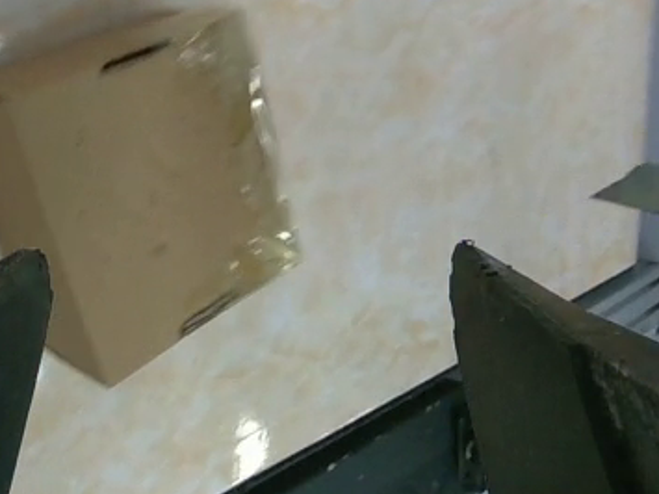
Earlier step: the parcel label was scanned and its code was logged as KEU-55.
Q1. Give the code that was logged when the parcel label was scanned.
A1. The logged code was KEU-55.

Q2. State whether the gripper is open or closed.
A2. It is open.

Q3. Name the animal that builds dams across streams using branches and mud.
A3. The beaver.

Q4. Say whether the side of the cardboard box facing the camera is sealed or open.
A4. The side of the box facing the camera is closed, with shiny clear tape along one edge.

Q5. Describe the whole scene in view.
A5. A brown cardboard box with clear tape along one edge sits on a glossy, cream-coloured marbled surface. Two dark gripper fingers reach in from the left and right, and a dark edge runs along the bottom. Part of a greyish object shows at the right side.

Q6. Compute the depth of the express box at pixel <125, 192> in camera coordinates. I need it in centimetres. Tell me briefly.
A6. About 24.8 centimetres.

